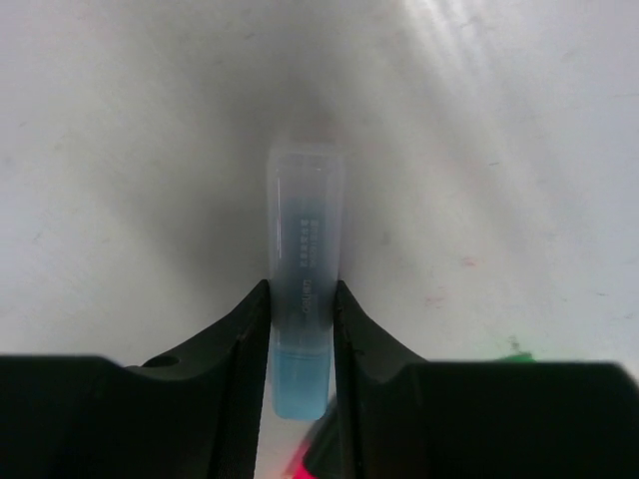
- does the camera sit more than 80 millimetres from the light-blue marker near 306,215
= Yes.
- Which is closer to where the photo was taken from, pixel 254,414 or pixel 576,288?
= pixel 254,414
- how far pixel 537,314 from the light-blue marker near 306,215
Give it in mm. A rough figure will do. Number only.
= 105
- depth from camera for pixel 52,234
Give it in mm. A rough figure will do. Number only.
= 139
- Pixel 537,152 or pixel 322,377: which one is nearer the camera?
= pixel 537,152
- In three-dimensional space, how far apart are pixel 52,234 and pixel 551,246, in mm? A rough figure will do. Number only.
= 179
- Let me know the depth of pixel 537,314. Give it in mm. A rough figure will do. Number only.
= 156
